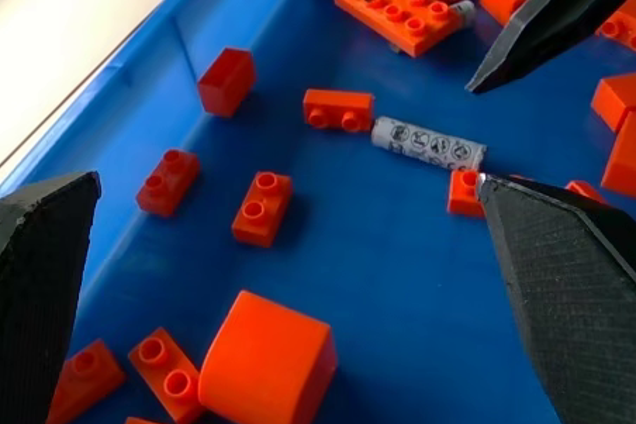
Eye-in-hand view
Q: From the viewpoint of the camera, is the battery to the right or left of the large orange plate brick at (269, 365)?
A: Right
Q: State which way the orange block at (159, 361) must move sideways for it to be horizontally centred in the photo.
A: Right
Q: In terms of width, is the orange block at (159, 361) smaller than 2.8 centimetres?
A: Yes
